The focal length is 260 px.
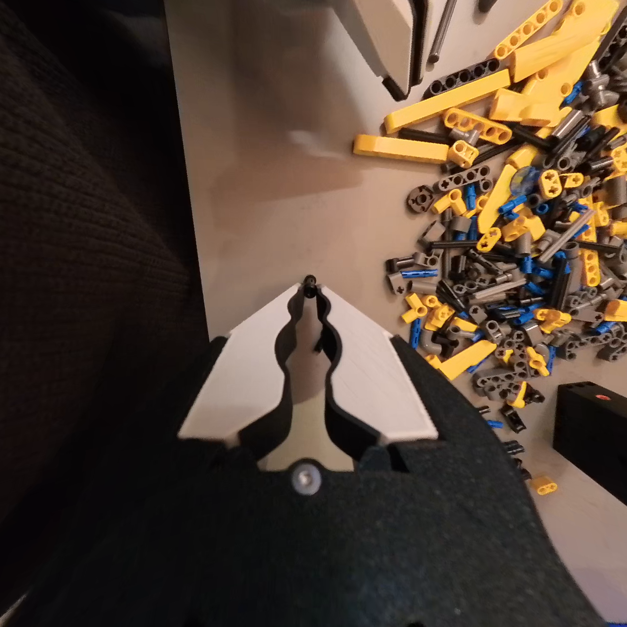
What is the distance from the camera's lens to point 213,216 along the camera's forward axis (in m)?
0.163

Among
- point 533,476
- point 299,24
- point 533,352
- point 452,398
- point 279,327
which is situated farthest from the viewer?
point 533,476

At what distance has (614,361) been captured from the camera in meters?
0.186

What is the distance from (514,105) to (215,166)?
0.172m

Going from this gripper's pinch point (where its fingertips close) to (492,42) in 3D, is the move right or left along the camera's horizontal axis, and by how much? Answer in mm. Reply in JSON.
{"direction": "right", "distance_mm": 101}

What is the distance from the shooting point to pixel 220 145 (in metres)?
0.154

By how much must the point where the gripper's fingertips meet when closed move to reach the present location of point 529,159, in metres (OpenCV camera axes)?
(0.128, -0.077, 0.003)

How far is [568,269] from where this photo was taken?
0.540 feet

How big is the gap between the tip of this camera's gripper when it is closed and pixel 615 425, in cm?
20.4

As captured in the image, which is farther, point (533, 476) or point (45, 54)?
point (533, 476)

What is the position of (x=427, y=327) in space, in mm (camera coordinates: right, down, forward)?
(78, 10, 181)

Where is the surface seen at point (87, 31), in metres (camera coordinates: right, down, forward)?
(-0.128, -0.159, 0.149)

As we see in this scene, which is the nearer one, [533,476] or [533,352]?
[533,352]

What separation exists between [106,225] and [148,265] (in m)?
0.029

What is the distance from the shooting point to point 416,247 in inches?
6.77

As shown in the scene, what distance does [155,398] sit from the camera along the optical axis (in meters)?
0.073

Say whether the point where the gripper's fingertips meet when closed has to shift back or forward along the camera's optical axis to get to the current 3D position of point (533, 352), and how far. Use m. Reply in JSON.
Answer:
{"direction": "forward", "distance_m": 0.028}

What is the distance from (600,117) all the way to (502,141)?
5.6 cm

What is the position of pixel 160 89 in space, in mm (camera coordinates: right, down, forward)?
(-94, -137, 162)

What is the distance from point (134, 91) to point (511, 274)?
0.265 meters

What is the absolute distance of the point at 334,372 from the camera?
0.082m

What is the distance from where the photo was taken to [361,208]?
0.542ft

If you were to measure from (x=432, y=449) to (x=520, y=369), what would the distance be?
0.161 metres

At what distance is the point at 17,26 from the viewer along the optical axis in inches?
4.38

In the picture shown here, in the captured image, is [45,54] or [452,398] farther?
[45,54]

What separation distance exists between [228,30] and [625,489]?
13.84 inches

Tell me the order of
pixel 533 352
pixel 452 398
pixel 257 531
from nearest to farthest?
1. pixel 257 531
2. pixel 452 398
3. pixel 533 352
